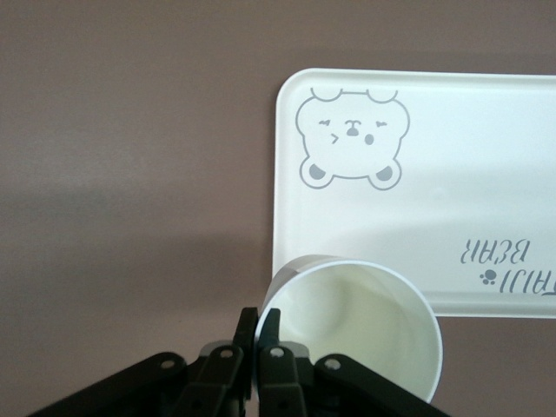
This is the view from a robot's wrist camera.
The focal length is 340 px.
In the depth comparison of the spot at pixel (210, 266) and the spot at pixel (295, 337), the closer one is the spot at pixel (295, 337).
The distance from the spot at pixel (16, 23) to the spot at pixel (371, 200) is 14 inches.
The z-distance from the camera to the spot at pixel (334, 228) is 12 inches.
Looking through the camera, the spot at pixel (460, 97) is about 12 inches away.
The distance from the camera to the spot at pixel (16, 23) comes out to 12 inches.
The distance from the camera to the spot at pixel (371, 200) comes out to 12 inches.
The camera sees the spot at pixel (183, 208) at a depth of 12 inches.
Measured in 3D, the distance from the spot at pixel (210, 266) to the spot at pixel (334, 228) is 5 inches.
